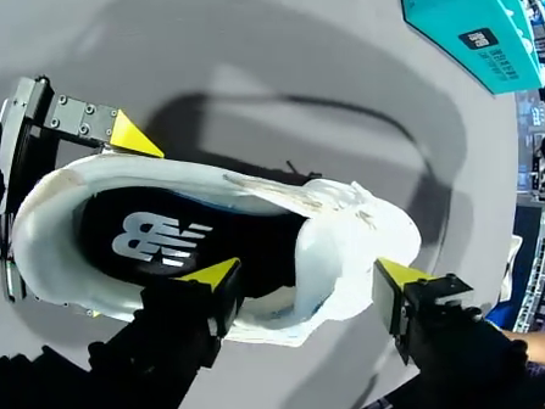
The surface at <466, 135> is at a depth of 333 mm.
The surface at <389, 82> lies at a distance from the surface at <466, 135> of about 211 mm.
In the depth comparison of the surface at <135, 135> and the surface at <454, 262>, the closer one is the surface at <135, 135>.
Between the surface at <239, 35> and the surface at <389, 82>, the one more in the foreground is the surface at <239, 35>.
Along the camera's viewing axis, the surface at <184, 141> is 180 mm out.
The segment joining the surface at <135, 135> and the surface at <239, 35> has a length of 122 mm.
